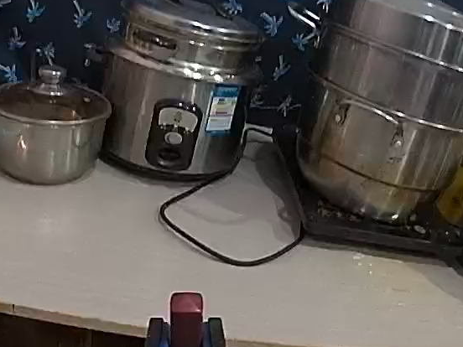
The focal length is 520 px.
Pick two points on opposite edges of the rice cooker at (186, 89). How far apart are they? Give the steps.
Physical size ≈ 22.0 cm
Endpoints: (105, 79), (249, 97)
Size in pixels = √((249 − 105)² + (97 − 79)²) = 145 px
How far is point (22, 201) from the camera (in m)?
0.682
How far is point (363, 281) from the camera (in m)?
0.667
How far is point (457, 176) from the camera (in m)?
0.795
